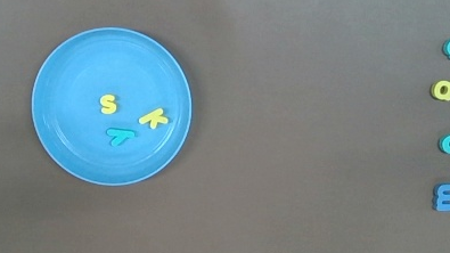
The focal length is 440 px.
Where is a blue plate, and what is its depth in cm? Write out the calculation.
Location: (99, 84)
Endpoints: (32, 106), (190, 106)
Size in pixels = 190 − 32 = 158 px
Actual size ≈ 19.7 cm
Distance = focal length × actual size ÷ size in pixels = 440 × 19.7 ÷ 158 = 54.9 cm
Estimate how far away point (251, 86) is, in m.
0.57
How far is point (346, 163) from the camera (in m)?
0.58
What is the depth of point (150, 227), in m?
0.59
